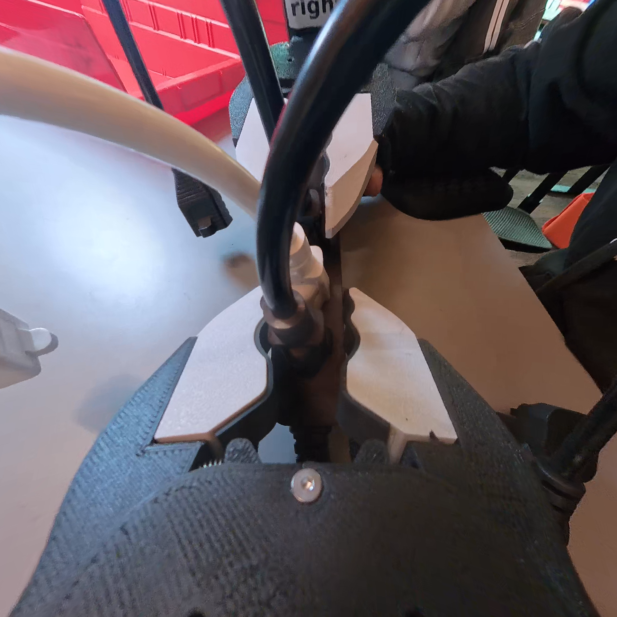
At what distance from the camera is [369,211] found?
0.931 ft

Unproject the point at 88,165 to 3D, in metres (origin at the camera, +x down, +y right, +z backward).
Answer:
(-0.146, -0.225, -0.265)

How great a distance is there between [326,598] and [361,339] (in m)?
0.065

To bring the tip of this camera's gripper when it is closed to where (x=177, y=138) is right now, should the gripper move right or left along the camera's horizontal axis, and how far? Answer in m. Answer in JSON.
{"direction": "left", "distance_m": 0.027}

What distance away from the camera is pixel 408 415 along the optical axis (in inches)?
2.64

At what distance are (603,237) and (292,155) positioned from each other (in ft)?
0.992

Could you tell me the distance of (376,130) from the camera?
0.431 feet

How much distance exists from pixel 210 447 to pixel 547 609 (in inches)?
2.51

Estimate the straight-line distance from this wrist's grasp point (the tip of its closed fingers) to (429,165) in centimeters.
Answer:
24.5

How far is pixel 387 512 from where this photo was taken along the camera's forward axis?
46 millimetres

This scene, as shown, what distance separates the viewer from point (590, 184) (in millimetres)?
1791

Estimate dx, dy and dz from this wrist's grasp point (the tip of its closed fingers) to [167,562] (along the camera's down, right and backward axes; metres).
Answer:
(0.049, -0.022, 0.104)

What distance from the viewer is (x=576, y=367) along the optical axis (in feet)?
0.670

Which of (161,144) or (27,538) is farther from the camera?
(27,538)

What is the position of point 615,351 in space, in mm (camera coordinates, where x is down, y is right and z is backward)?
(31, 225, -190)

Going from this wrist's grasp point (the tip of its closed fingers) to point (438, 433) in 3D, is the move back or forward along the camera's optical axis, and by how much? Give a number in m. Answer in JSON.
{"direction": "back", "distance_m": 0.081}

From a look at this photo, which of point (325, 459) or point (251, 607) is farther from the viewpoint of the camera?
point (325, 459)

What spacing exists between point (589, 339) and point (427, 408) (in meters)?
0.232

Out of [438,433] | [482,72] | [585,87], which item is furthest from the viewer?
[482,72]

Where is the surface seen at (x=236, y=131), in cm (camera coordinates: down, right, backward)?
(-9.6, -3.9, -14.0)

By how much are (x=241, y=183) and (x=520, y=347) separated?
0.801 ft

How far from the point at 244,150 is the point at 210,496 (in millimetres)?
145

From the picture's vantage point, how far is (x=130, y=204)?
0.242m

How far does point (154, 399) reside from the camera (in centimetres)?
7.1

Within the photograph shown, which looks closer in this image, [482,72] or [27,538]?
[27,538]

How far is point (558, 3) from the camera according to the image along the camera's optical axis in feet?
7.062

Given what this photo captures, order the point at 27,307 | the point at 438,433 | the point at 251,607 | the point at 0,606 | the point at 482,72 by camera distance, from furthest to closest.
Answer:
1. the point at 482,72
2. the point at 27,307
3. the point at 0,606
4. the point at 438,433
5. the point at 251,607
